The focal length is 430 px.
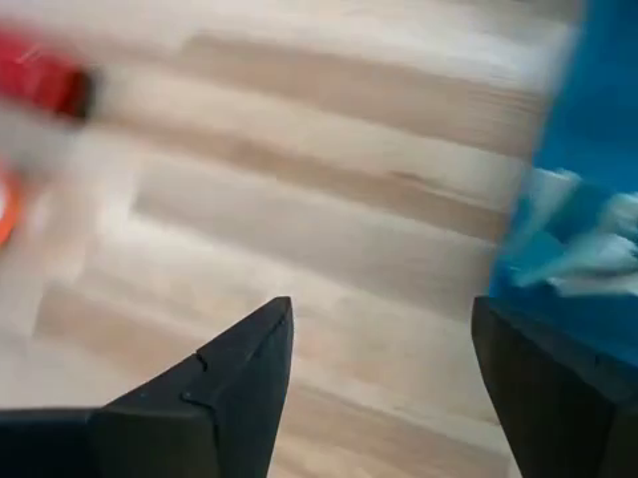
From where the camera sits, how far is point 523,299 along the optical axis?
212 mm

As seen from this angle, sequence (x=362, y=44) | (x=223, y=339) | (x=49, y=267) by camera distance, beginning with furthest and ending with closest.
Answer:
1. (x=49, y=267)
2. (x=362, y=44)
3. (x=223, y=339)

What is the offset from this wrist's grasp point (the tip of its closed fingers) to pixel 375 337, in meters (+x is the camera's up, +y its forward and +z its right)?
(-0.035, 0.124, 0.013)

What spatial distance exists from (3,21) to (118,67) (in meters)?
0.09

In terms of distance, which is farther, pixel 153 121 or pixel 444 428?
pixel 153 121

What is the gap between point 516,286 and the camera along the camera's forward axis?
212mm

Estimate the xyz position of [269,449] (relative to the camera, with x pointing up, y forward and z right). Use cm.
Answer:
(-4.2, 8.6, -1.0)

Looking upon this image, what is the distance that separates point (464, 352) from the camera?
0.724 ft

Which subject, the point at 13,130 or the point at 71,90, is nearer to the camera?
the point at 71,90

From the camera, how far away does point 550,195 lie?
20.4 cm

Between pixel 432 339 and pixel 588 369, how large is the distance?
6.50 inches

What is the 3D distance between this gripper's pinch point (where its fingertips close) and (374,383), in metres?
0.14

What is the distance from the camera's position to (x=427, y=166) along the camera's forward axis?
0.744 feet

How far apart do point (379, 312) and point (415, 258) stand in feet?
0.12

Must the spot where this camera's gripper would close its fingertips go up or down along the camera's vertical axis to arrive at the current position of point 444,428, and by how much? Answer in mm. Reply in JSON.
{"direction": "down", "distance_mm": 81}

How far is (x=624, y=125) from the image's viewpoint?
19.7 cm

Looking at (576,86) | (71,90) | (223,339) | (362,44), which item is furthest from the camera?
(71,90)

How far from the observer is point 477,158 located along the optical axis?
0.22 m

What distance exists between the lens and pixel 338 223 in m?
0.24

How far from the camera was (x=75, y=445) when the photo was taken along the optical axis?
0.119ft

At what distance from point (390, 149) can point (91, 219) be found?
0.19 metres

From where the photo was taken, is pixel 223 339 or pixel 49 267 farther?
pixel 49 267

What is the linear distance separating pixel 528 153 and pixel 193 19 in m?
0.21

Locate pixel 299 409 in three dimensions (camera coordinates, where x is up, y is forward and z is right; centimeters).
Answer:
(-9.6, 24.1, -1.0)

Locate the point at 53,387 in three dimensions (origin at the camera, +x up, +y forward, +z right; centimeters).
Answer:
(-9.3, 27.8, -16.6)

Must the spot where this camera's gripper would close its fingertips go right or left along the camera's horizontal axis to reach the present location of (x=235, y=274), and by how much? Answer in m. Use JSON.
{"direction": "left", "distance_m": 0.065}

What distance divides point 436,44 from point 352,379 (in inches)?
7.37
